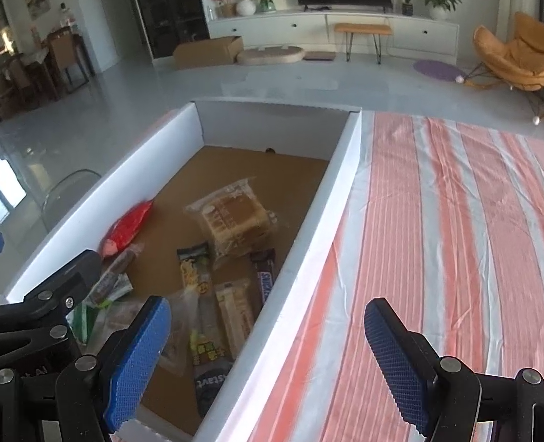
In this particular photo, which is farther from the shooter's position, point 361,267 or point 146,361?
point 361,267

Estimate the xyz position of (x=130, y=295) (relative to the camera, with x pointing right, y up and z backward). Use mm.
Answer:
(-175, -93, -348)

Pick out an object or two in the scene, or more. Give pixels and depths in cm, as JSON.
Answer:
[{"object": "striped tablecloth", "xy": [494, 248], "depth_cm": 34.5}]

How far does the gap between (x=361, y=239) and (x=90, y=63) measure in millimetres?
4596

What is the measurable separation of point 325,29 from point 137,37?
9.997ft

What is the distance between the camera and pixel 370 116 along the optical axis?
60.6cm

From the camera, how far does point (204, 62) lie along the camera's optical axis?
8.642 feet

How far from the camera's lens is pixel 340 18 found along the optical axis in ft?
7.355

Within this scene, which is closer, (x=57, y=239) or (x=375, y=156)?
(x=57, y=239)

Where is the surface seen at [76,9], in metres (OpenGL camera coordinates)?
(-2.608, 2.841, -2.780)

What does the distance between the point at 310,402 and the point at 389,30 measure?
2.671 m

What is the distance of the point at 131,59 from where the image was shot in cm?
367.0

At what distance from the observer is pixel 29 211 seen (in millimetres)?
1634

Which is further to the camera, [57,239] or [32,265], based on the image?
[57,239]

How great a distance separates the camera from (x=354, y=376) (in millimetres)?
272

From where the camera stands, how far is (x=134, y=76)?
9.863ft

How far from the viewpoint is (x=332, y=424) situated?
240mm

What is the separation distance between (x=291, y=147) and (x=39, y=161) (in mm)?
2610
